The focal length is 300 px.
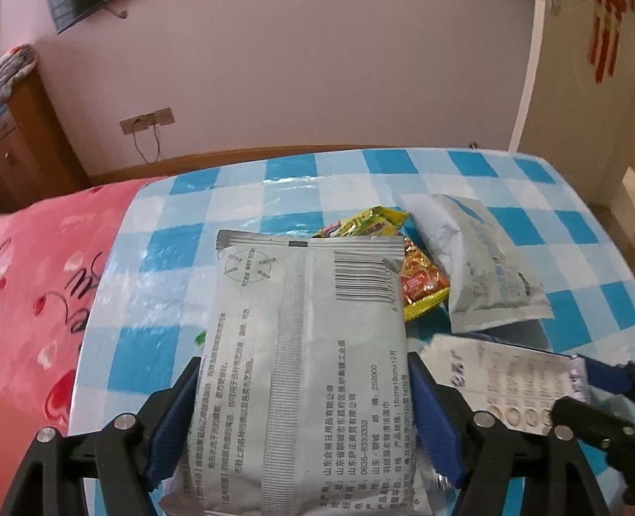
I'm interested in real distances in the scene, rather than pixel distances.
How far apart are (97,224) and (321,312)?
0.56 metres

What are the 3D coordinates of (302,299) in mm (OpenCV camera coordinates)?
(-6, 16, 114)

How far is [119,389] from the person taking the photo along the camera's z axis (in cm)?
16.8

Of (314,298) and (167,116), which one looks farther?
(167,116)

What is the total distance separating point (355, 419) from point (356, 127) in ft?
4.65

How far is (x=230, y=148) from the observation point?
4.727 ft

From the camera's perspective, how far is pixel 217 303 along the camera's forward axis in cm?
11.0

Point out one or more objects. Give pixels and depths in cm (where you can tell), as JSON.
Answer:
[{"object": "pink bed", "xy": [13, 279]}, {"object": "carton", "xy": [502, 378], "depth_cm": 13.4}, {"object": "blue checked table", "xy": [235, 205], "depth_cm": 29.2}, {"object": "grey wipes pack", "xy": [309, 353], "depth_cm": 9.8}, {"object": "yellow snack wrapper", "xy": [418, 279], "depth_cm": 19.8}]

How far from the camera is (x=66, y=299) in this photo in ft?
1.21

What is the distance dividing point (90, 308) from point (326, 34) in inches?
48.47

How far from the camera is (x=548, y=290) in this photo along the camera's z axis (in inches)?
8.35

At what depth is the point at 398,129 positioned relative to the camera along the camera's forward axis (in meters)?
1.31

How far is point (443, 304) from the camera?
0.685 ft

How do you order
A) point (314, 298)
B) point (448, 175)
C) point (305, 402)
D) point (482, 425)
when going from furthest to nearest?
1. point (448, 175)
2. point (314, 298)
3. point (305, 402)
4. point (482, 425)

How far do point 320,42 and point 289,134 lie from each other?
0.49 meters

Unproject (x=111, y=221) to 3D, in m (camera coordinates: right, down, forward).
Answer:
(-0.383, -0.075, 0.469)

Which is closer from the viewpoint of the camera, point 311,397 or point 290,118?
point 311,397

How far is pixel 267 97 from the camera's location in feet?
4.02
